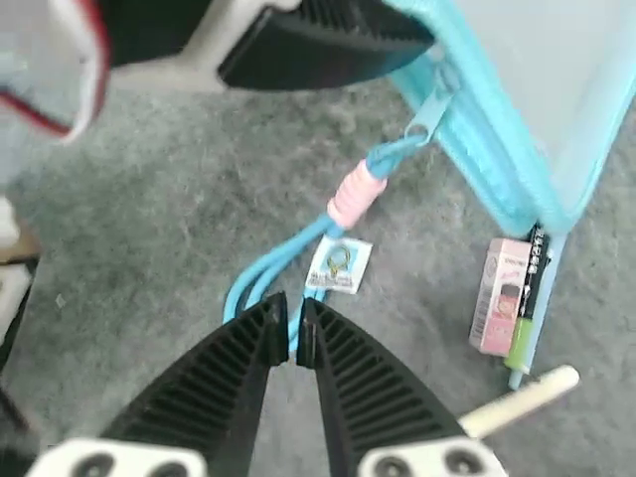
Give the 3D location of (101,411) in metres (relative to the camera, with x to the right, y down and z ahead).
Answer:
(-0.113, 0.086, 0.224)

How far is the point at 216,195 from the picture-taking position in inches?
8.92

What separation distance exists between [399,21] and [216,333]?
9.4cm

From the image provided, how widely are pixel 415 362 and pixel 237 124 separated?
155 millimetres

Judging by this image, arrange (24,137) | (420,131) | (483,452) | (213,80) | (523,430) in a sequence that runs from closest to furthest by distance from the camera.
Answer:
1. (483,452)
2. (213,80)
3. (420,131)
4. (24,137)
5. (523,430)

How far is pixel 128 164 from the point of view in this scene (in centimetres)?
22.2

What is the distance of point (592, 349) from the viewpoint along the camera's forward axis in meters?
0.249

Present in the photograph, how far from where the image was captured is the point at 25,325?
0.718 feet

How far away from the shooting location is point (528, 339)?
0.231m

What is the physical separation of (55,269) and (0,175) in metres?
0.052

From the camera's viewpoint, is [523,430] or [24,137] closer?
[24,137]

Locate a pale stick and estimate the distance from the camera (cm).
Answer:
(527, 393), 24.0 cm

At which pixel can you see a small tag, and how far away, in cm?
(340, 266), 23.4 cm

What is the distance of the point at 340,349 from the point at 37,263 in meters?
0.181

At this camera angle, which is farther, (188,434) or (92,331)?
(92,331)

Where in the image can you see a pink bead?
[357,194]

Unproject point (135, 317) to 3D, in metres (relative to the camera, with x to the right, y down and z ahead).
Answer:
(-0.096, 0.039, 0.225)

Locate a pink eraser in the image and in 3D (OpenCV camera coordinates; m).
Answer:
(502,292), at (0.088, 0.027, 0.228)

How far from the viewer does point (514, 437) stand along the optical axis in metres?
0.246

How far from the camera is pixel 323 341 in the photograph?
0.114 meters

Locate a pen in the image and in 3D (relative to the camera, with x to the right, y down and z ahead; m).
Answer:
(529, 309), at (0.103, 0.036, 0.230)

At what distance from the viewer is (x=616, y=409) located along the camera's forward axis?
25.2cm
